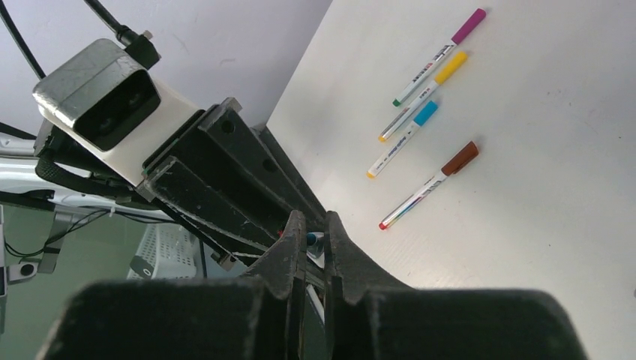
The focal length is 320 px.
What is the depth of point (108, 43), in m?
0.151
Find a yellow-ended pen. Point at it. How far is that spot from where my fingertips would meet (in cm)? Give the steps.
Where the fingertips would meet: at (317, 216), depth ~ 14.9 cm
Yellow-ended pen: at (460, 58), depth ~ 36.4 cm
Ahead = object depth - fingertip depth = 36.4 - 14.9 = 21.5 cm
Right of the fingertips ~ 16.0 cm
Down from the fingertips ~ -15.5 cm
Straight-line distance = sqrt(ahead**2 + right**2 + down**2) = sqrt(21.5**2 + 16.0**2 + (-15.5)**2) = 31.0 cm
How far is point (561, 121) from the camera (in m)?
0.274
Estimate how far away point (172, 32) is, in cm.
62.4
